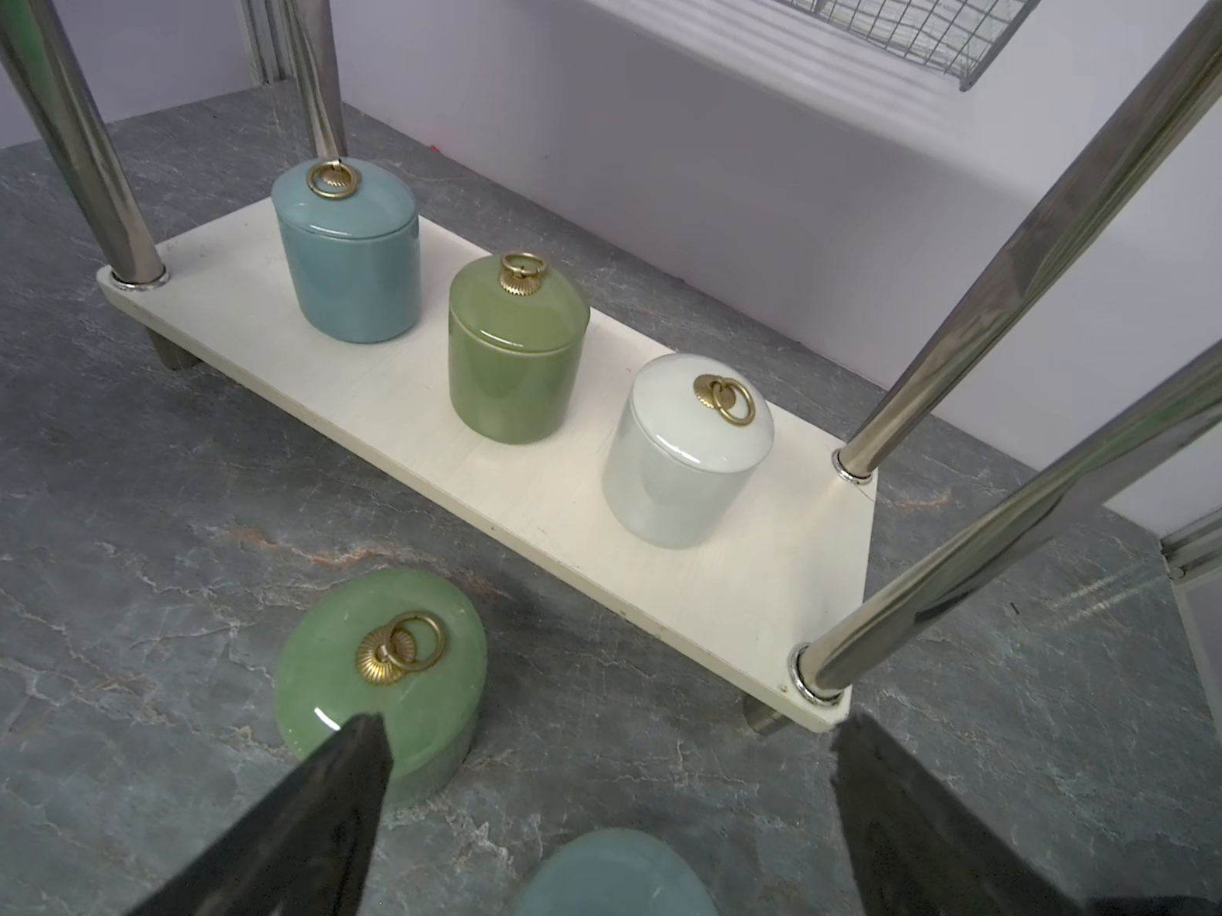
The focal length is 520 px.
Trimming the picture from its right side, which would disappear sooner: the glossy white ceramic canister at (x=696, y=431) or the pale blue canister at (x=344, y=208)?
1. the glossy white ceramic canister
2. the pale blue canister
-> 1.
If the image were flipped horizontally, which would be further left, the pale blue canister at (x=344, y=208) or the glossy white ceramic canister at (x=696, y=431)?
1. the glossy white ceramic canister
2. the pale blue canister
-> 1.
